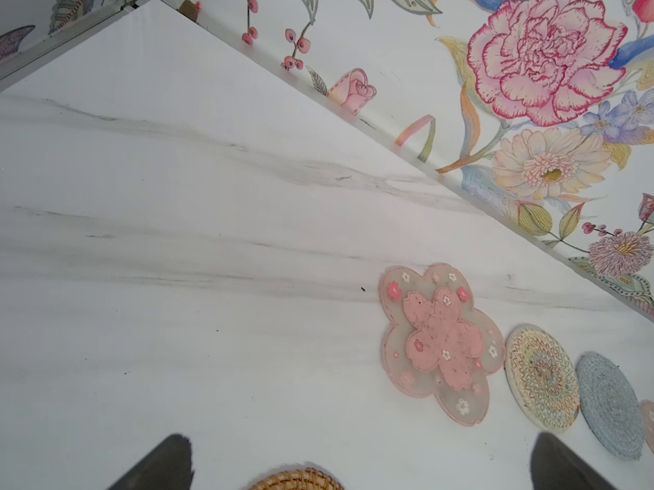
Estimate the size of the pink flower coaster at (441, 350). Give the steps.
True size ≈ 14.4 cm
Edge pixels: (439, 263), (445, 411)
Size in pixels = √((445 − 439)² + (411 − 263)²) = 148 px
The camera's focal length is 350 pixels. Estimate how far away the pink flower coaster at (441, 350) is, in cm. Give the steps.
Depth = focal length × true size / size in pixels = 350 × 14.4 / 148 = 34.1 cm
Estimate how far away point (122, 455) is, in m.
0.212
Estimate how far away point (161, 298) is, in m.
0.259
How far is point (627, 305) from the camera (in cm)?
57.1
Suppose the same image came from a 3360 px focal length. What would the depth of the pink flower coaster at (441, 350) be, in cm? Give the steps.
Depth = focal length × true size / size in pixels = 3360 × 14.4 / 148 = 326.9 cm
